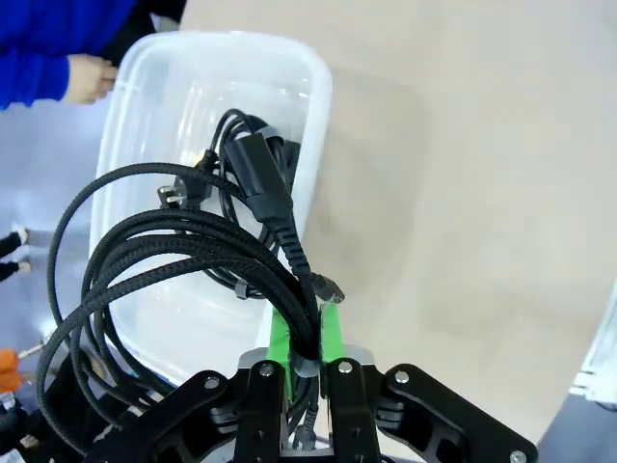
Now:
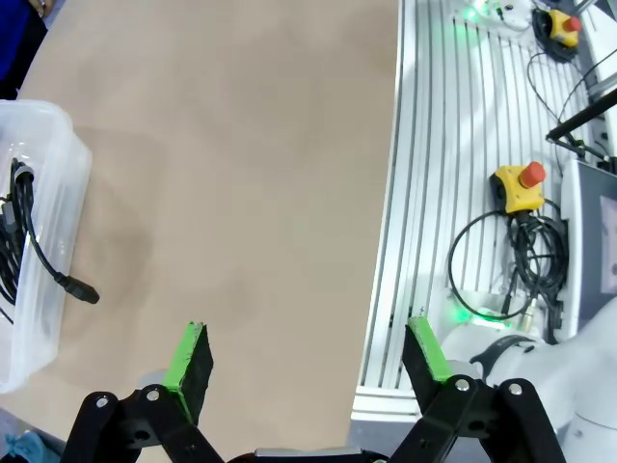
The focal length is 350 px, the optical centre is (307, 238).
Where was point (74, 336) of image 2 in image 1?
hidden
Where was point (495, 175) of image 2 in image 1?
out of view
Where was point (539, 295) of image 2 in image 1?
out of view
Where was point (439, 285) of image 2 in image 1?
out of view
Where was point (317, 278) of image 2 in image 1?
[575, 270]
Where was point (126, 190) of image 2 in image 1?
[380, 150]
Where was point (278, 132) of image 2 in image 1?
[554, 104]
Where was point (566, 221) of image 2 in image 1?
out of view
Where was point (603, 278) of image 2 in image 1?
out of view
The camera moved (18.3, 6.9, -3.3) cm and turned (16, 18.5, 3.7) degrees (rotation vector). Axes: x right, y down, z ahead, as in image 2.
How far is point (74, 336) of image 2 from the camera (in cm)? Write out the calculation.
Same point in image 1: hidden, so can't triangulate
Estimated depth ≈ 37.1 cm
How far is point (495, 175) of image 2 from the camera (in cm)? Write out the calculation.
Same point in image 1: out of view, so can't triangulate
Estimated depth ≈ 56.8 cm
